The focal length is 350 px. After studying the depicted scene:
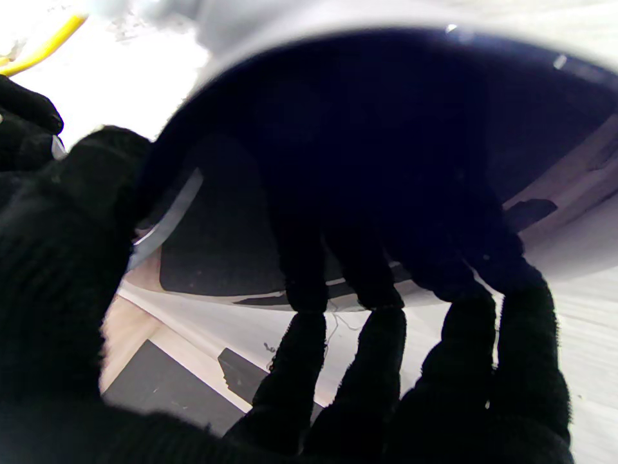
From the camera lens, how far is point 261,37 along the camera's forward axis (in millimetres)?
124

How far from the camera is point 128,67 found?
6.92 inches

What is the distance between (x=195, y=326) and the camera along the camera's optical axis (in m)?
0.57

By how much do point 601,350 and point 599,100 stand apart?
0.373 feet

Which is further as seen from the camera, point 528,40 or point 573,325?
point 573,325

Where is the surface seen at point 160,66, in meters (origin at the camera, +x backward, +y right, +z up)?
(-0.163, -0.068, 0.076)

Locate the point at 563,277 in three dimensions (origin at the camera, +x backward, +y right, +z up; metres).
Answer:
(-0.125, 0.093, -0.017)

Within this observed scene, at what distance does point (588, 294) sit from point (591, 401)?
0.08m

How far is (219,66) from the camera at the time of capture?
0.14 m

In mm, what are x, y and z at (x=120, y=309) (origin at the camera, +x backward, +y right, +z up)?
(-780, -413, -169)

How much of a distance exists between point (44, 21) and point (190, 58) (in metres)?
0.10

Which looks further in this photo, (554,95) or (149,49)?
(149,49)

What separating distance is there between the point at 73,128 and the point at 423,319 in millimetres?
276

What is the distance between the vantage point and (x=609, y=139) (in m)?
0.08

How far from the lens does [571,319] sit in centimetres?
13.9

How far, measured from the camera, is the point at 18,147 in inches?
5.05

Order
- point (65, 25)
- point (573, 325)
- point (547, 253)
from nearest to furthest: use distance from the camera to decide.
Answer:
point (547, 253) → point (573, 325) → point (65, 25)

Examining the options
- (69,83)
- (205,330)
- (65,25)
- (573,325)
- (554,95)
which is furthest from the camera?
(205,330)

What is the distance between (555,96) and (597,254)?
63mm

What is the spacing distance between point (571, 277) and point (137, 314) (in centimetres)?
79.2

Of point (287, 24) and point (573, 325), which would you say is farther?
point (573, 325)

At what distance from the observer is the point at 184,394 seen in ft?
1.90

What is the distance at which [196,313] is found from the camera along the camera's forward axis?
0.50 metres
